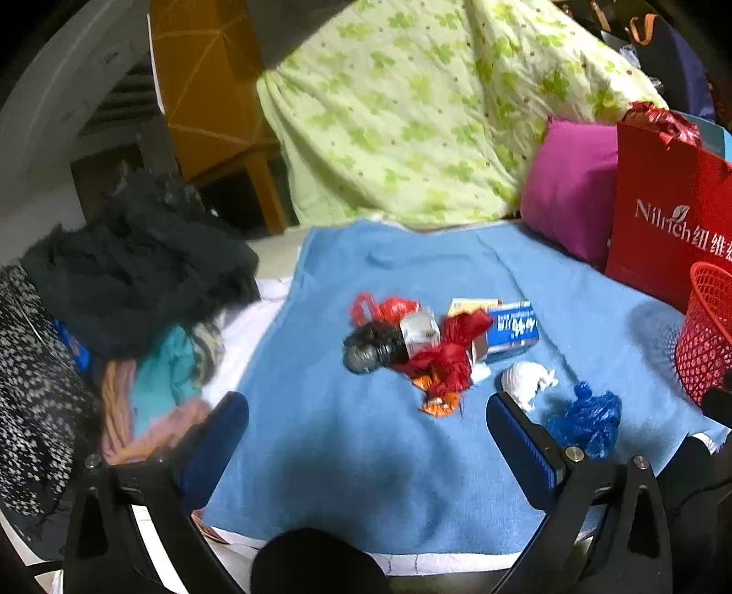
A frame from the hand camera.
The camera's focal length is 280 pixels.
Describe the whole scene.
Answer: Two dark gripper arms reach over a blue cloth with crumpled plastic, a small box and other bits scattered on it. Piles of clothes sit on the left, and a red bag and a red basket are on the right. A pale cover with a green floral pattern hangs or lies at the back, next to a brown wooden piece of furniture.
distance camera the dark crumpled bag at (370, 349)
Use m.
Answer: 0.391 metres
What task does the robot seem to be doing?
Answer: Probably picking up or tidying small items
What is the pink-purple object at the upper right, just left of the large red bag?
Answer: A pillow or cushion
